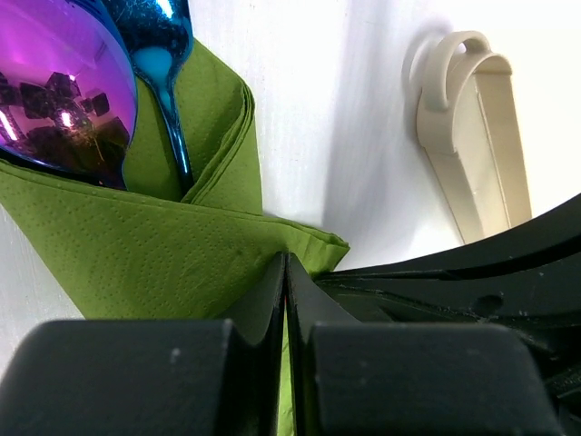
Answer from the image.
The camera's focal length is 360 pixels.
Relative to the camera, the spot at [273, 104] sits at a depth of 12.4 centimetres.
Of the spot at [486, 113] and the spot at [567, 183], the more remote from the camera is the spot at [567, 183].
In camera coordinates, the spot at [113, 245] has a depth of 9.2 centimetres.
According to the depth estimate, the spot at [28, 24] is 7.2 centimetres from the camera.
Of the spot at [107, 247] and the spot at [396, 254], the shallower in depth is the spot at [107, 247].
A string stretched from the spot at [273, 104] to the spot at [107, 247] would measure 7.1 centimetres.
